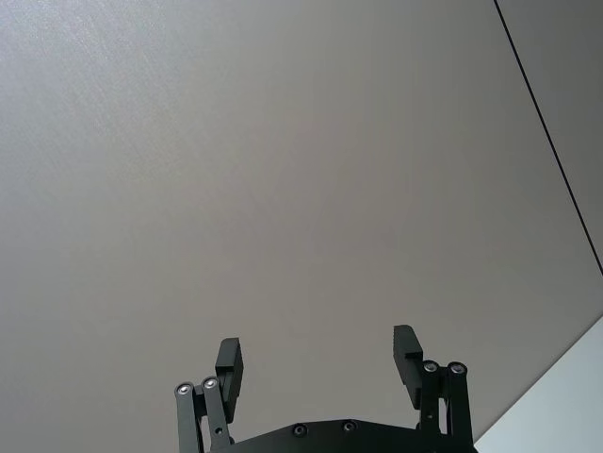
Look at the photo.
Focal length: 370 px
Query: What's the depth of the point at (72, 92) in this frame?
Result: 0.302 meters
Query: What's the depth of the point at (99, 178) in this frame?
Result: 0.307 meters
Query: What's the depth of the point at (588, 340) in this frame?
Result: 0.478 meters
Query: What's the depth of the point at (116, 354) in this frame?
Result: 0.309 meters
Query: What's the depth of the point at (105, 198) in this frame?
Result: 0.308 meters
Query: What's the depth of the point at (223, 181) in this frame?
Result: 0.340 meters
